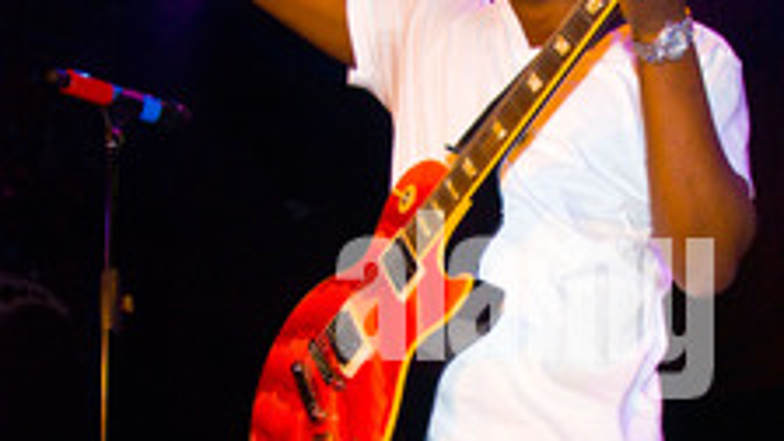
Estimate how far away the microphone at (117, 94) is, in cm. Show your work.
Opposite edges: (48, 73), (184, 119)
True size parallel to the image plane ≈ 33.3 cm
Apparent size = √((184 - 48)² + (119 - 73)²) = 144 px
Focal length ≈ 1510 px
Distance from the camera = focal length × true size / apparent size = 1510 × 33.3 / 144 = 349.2 cm
